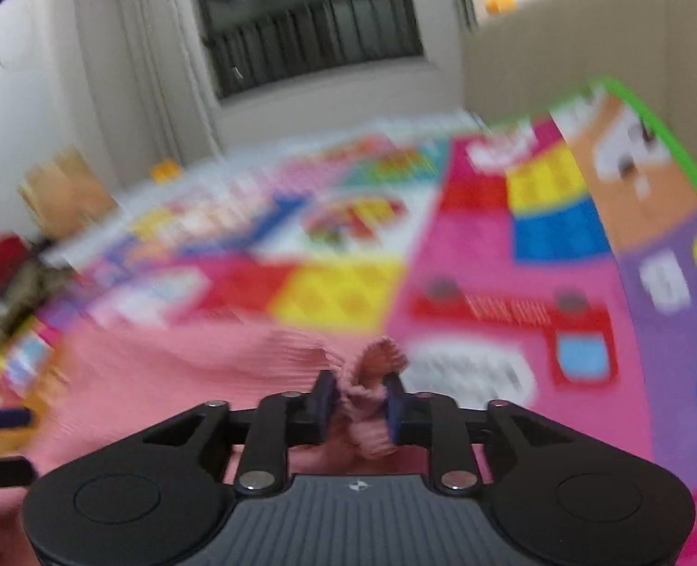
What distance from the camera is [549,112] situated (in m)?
0.38

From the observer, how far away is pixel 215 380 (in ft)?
0.55

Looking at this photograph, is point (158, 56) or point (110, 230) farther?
point (158, 56)

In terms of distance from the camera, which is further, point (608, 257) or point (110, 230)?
point (110, 230)

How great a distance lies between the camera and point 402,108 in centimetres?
184.9

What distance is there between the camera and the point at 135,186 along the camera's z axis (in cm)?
187.6

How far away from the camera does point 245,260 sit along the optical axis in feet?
1.25

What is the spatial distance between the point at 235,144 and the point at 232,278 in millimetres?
2079

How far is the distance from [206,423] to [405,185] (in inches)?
17.77

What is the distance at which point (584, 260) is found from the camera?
234mm

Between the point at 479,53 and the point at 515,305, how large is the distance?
961 millimetres

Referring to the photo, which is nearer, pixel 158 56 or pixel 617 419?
pixel 617 419

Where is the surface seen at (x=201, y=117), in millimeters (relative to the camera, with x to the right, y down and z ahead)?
(-976, -1100, 1937)

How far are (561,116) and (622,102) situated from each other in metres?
0.12

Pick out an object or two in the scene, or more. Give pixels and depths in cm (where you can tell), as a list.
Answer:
- brown paper bag (64, 189)
- garment (193, 369): 17.4 cm

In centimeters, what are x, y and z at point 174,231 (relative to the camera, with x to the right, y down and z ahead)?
(-33.1, -10.0, 58.7)

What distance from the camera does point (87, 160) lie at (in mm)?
1469

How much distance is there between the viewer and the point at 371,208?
42.7 centimetres
